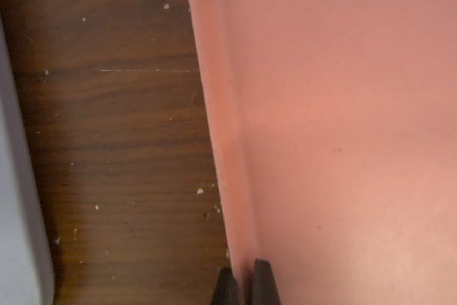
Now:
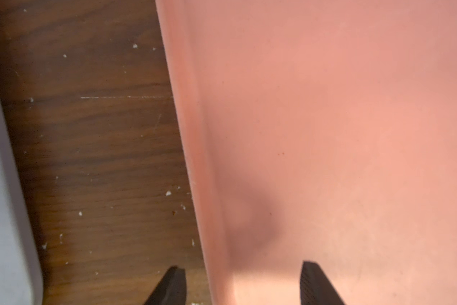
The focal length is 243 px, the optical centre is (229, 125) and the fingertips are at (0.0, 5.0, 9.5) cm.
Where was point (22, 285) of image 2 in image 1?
[33, 282]
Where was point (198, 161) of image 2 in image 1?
[229, 157]
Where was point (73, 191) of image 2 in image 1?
[89, 180]
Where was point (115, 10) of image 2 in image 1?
out of view
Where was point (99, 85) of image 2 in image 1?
[122, 56]
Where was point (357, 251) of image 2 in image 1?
[438, 284]
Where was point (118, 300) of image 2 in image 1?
out of view
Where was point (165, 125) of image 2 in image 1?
[199, 107]
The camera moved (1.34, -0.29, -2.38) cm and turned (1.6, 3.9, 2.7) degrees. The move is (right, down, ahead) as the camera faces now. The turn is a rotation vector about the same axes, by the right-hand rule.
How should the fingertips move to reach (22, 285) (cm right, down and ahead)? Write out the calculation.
Match in image 1: (33, 282)
Lens distortion: small
With the camera's turn undone = (33, 282) rotated by (-1.6, -3.9, -2.7) degrees = (8, 312)
Shift in y = 312 - 285 = 27 px
Pixels from centre = 312 - 125 = 187 px
Depth = (focal length * move down - pixels from centre * move ahead) / shift = (243 * (-0.29) - 187 * (-2.38)) / 27 = (-70.47 - (-445.06)) / 27 = 374.59 / 27 = 13.9 cm
Right of the camera ~ -12.0 cm
Down from the camera ~ 8.6 cm
Offset = (right, down, depth) - fingertips = (-12.0, 8.6, 13.9) - (0.0, 5.0, 9.5) = (-12.0, 3.6, 4.4) cm
Between the fingers? no
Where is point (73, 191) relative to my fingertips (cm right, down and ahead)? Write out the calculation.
Match in image 1: (89, 180)
Lens distortion: small
With the camera's turn undone = (89, 180) rotated by (-1.6, -3.9, -2.7) degrees = (68, 197)
Shift in y = 197 - 191 = 6 px, too small to triangulate
Depth ~ 13.1 cm
Right of the camera ~ -8.5 cm
Down from the camera ~ 3.3 cm
Offset = (right, down, depth) - fingertips = (-8.5, 3.3, 13.1) - (0.0, 5.0, 9.5) = (-8.5, -1.7, 3.6) cm
Between the fingers? no
